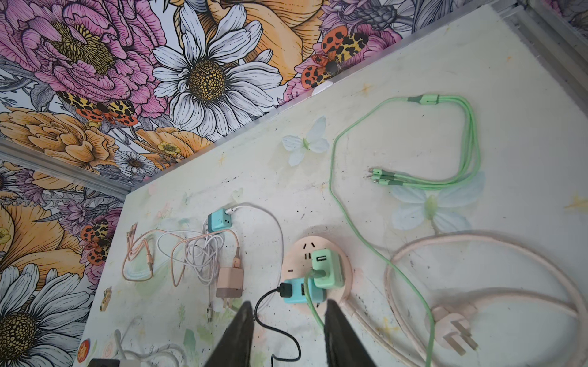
Should the hand be moved left or right to match up with the round pink socket hub seen at x=294, y=257? Answer in a sentence. Answer: The answer is right.
The gripper needs to line up with the pink three-pin plug seen at x=453, y=327; what side-to-side move does that take? Tell me briefly. Answer: Approximately 0.178 m to the right.
To aim at the pink three-pin plug seen at x=453, y=327, must I shift up or down in what my camera sees? Tell me briefly. Answer: Down in the wrist-cam view.
how far r the fingers from the green charger seen at x=327, y=267
Answer in a sentence. Answer: The green charger seen at x=327, y=267 is 0.156 m away.
How far is it, along the gripper's heading, from the fingertips to the pink three-pin plug seen at x=453, y=327? Answer in a sentence. Answer: It's 0.072 m.
teleop check: sideways distance from claw to the teal charger seen at x=298, y=293? Tell me briefly. Answer: About 0.014 m to the right, I think.
Still short of the teal charger seen at x=298, y=293 after the jaws advance 0.2 m straight ahead? (yes/no) Answer: no
